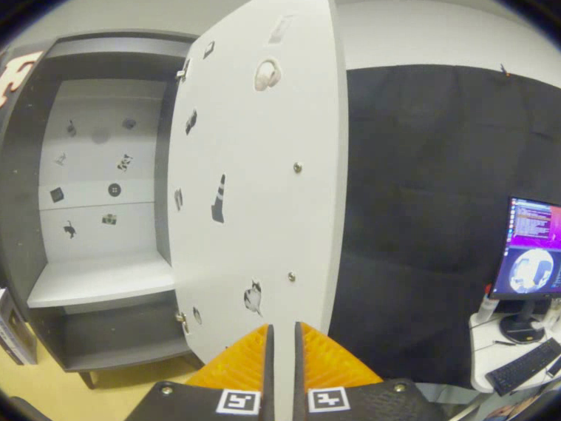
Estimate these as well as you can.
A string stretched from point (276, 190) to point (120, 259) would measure 55.7 cm.
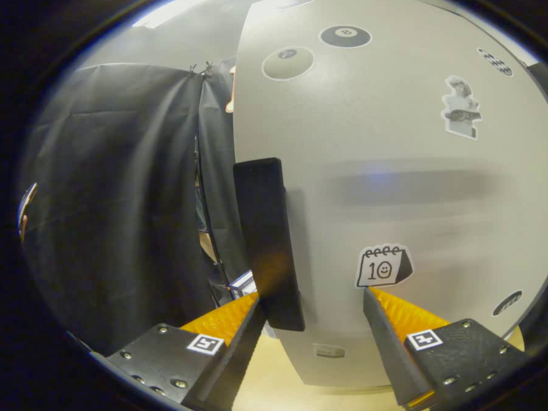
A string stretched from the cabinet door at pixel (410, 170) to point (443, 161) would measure 2.6 cm.
